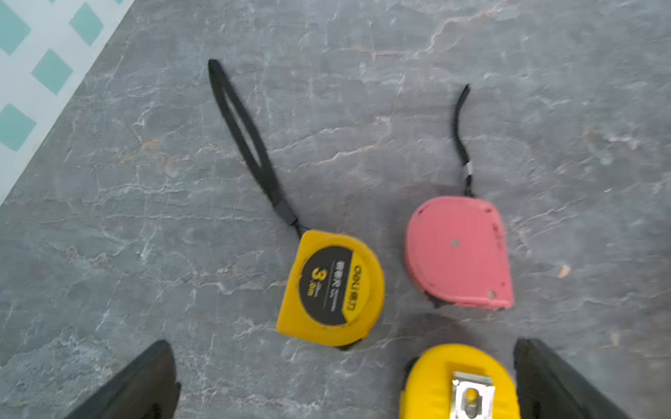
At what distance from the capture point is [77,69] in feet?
1.044

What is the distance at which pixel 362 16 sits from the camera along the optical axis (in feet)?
0.959

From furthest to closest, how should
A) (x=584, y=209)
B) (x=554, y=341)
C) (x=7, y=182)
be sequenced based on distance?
(x=7, y=182) → (x=584, y=209) → (x=554, y=341)

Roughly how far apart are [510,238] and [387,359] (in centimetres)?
10.3

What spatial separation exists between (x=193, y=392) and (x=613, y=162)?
0.299m

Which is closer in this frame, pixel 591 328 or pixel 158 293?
pixel 591 328

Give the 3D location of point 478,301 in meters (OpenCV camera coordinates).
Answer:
(0.077, 0.045, 0.191)

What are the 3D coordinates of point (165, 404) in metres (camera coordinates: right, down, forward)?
(-0.045, 0.048, 0.098)

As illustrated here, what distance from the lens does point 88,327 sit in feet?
0.725

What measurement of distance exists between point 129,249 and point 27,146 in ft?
0.515

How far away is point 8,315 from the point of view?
22.7 cm

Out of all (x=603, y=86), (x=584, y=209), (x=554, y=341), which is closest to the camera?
(x=554, y=341)

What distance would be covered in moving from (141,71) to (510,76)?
308mm

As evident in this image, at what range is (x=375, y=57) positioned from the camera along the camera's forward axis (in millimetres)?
276

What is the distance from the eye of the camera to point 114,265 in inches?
9.17

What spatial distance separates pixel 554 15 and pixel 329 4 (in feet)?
0.650

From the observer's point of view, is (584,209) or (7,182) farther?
(7,182)

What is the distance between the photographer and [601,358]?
195mm

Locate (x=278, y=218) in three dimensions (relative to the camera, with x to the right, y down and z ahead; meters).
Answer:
(-0.038, 0.004, 0.235)

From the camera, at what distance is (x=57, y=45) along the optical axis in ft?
0.993

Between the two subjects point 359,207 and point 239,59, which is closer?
point 359,207

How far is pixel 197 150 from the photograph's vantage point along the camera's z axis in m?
0.258
